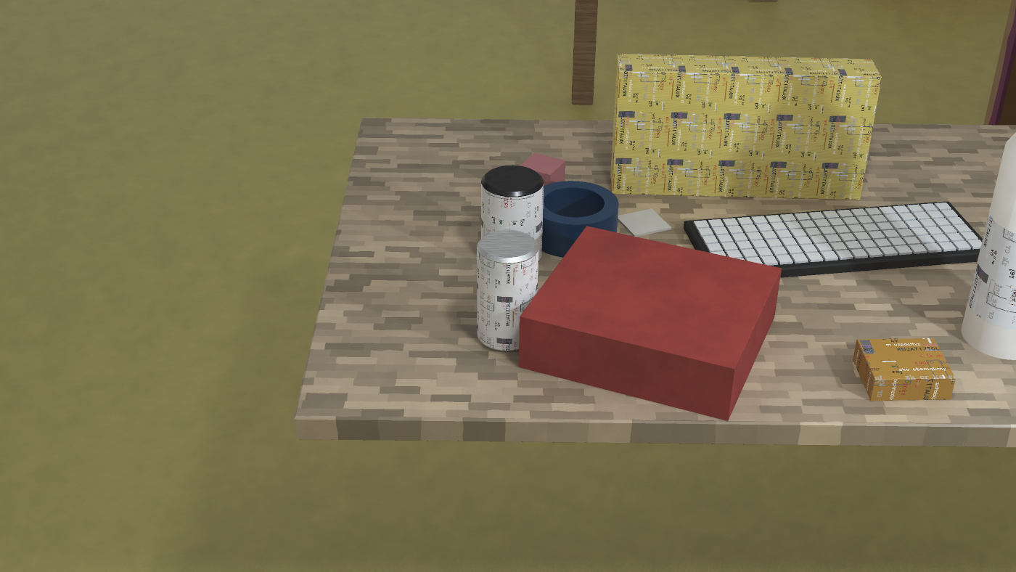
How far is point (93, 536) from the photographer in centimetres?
216.9

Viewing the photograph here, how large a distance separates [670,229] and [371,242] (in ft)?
1.25

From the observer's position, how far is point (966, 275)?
1.60 m

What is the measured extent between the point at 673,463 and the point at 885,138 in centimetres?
72.7

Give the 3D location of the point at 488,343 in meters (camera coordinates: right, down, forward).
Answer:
(-0.021, 0.063, 1.452)

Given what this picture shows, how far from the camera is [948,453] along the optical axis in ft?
7.77

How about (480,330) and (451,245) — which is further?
(451,245)

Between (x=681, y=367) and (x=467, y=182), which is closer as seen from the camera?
(x=681, y=367)

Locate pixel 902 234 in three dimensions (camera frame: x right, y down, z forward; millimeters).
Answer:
(491, -64, 1644)

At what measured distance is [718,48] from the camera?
3.92m

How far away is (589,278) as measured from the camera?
57.37 inches

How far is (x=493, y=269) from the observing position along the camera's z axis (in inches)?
54.97

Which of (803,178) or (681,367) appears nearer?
(681,367)

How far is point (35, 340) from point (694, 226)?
5.050 ft

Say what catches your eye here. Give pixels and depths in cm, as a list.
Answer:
- box [903,369]: 138.5 cm

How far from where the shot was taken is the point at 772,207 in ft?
5.68

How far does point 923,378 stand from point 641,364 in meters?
0.29

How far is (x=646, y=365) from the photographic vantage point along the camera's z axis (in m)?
1.36
